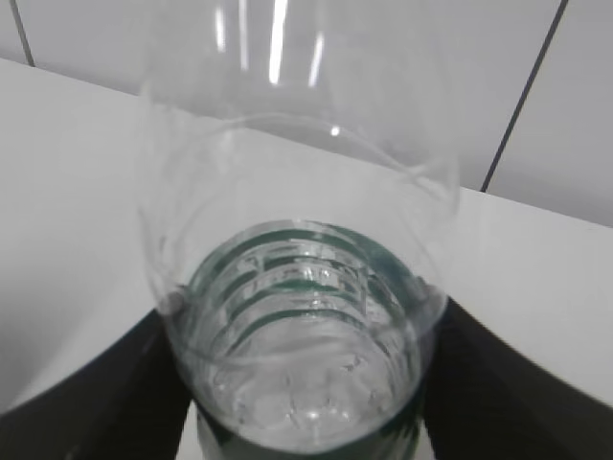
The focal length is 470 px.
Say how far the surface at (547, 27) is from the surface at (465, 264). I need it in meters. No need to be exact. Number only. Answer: 0.15
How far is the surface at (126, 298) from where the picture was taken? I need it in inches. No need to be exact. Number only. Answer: 10
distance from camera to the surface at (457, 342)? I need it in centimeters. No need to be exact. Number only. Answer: 9
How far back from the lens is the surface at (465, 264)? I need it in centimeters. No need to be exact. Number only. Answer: 29
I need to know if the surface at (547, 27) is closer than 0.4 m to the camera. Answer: Yes.
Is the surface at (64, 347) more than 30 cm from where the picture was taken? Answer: No.
